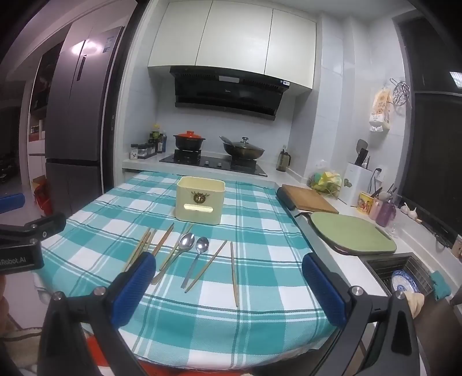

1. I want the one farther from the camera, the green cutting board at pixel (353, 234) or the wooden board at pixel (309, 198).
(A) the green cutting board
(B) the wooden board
B
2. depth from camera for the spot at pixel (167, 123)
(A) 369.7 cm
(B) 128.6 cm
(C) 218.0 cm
B
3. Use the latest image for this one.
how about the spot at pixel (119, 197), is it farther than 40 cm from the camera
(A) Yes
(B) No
A
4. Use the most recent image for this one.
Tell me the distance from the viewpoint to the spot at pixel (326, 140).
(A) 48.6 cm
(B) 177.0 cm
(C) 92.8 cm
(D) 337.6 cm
C
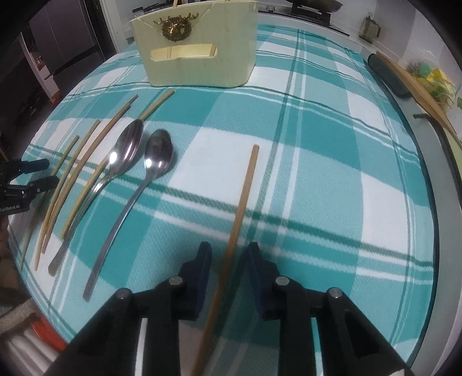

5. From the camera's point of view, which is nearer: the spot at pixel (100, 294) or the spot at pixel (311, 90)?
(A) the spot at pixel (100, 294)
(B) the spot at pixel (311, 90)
A
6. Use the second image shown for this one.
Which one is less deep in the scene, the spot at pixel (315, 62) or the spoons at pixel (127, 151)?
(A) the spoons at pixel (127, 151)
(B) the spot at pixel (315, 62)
A
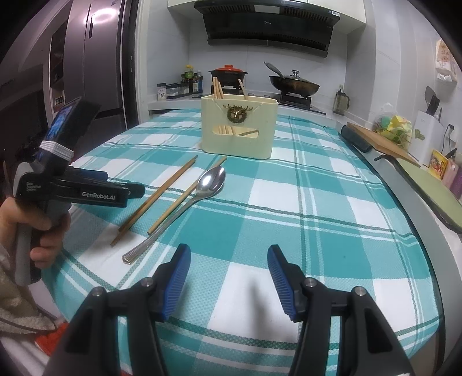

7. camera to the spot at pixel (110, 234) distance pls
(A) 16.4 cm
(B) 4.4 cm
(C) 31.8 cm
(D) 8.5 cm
A
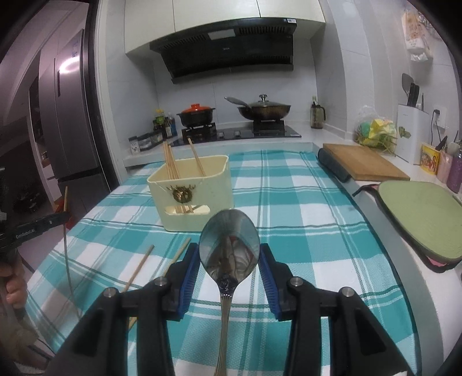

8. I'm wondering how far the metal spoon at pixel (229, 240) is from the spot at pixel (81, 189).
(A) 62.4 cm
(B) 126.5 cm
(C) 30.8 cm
B
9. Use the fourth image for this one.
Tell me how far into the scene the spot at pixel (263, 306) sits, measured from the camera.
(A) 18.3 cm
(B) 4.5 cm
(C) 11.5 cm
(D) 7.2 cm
A
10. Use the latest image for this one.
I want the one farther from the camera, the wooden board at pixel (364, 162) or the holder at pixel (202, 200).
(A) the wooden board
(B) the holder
A
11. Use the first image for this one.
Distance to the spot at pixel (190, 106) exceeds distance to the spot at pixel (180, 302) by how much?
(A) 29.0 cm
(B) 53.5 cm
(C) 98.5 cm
C
